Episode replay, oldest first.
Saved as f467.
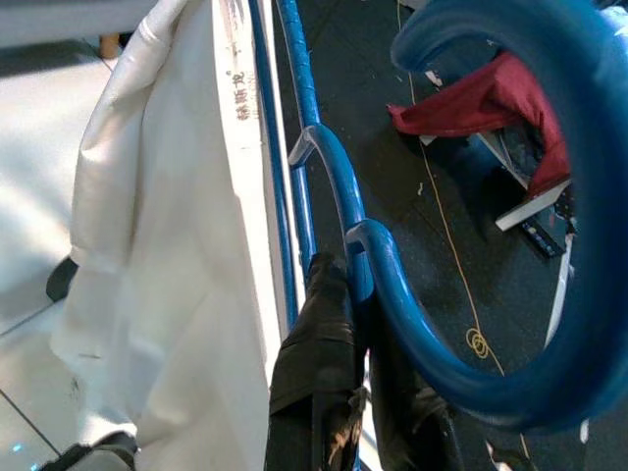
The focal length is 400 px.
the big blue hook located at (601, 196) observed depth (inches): 2.3
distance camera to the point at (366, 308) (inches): 3.0
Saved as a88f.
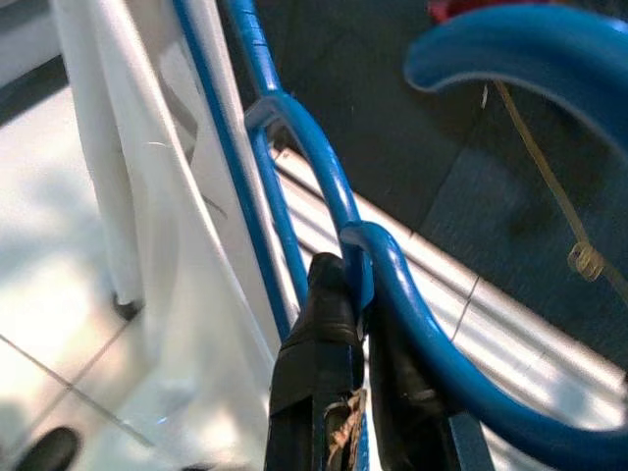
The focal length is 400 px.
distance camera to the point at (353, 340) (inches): 2.6
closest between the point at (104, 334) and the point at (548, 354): point at (104, 334)
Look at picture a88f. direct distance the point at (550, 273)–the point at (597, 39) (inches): 40.2
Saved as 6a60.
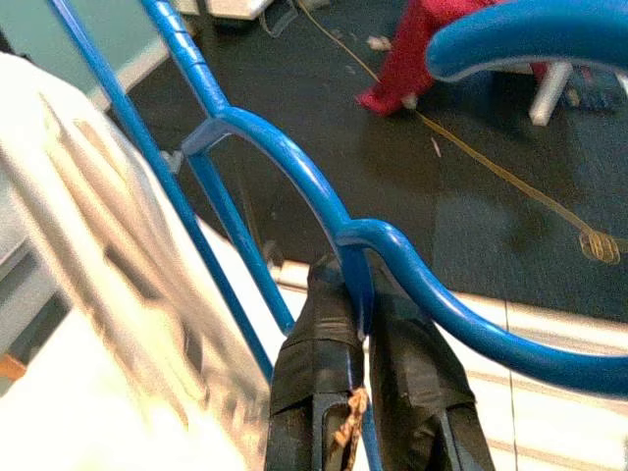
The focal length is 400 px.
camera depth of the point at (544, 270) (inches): 37.4
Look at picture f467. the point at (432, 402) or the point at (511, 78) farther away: point at (511, 78)
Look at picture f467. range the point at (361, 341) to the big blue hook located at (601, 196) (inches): 1.7
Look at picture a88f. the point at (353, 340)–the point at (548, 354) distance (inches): 39.5
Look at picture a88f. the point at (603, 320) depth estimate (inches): 37.1
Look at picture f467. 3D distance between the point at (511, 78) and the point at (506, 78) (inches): 0.6
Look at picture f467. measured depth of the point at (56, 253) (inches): 28.8
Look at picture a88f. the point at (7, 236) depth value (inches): 28.1
